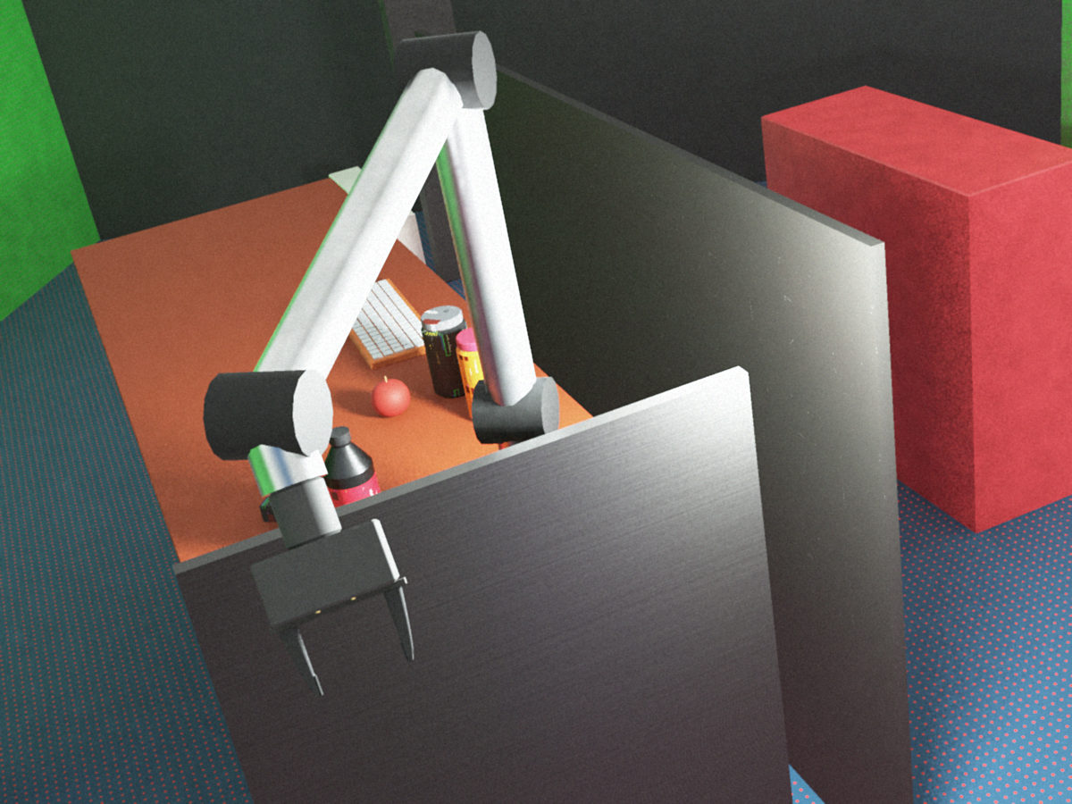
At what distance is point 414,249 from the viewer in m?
4.518

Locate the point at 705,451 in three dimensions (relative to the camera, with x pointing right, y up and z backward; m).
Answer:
(0.193, -0.057, -1.587)

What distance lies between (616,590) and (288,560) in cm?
48.1

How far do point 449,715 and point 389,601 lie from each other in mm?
354

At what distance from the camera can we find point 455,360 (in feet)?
7.201

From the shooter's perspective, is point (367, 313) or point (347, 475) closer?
point (347, 475)

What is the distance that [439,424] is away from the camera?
2158 mm

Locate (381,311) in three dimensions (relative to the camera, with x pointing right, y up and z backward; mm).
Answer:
(-283, 167, -2554)

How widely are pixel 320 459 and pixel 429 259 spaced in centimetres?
400.4

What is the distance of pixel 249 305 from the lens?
2.738m

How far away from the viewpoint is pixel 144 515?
151.72 inches

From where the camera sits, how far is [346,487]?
181.8 cm

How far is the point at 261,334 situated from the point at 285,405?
138.4cm

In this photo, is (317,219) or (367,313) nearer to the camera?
(367,313)

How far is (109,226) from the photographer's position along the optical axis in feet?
19.949

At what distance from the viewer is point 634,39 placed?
205.77 inches

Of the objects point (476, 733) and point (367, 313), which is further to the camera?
point (367, 313)
